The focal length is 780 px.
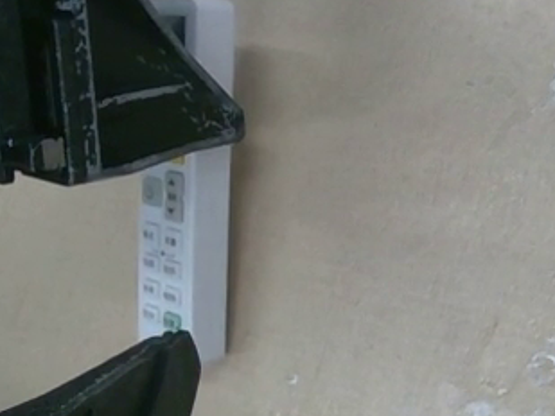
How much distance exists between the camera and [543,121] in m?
0.272

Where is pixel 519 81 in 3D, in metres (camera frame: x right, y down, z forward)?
(0.090, -0.047, 0.278)

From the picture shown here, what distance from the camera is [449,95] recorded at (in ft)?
0.963

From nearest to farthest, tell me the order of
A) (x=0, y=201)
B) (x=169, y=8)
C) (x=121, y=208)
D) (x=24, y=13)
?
1. (x=24, y=13)
2. (x=169, y=8)
3. (x=121, y=208)
4. (x=0, y=201)

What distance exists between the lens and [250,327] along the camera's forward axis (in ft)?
1.109

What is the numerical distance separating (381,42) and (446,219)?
7.7 cm

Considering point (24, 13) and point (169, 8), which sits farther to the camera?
point (169, 8)

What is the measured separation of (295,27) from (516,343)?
0.160 m

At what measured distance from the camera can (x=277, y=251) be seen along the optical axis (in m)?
0.333

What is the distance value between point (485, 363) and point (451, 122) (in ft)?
0.300

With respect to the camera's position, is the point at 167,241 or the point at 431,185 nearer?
the point at 431,185

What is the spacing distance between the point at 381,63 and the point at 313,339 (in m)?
0.115

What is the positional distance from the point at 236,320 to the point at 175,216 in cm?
5.2

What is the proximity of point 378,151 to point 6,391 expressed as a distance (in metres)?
0.233

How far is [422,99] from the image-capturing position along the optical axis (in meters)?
0.299

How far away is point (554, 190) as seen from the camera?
269mm

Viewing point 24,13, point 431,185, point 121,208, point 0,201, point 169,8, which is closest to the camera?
point 24,13

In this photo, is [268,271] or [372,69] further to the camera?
[268,271]

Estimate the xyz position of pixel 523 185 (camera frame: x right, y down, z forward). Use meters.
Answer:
(0.090, -0.008, 0.276)

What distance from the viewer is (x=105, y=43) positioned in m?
0.261

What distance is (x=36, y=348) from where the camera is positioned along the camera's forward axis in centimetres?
40.7

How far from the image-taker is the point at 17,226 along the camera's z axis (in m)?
0.419

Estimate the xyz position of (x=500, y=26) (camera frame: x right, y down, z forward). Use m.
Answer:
(0.084, -0.069, 0.284)
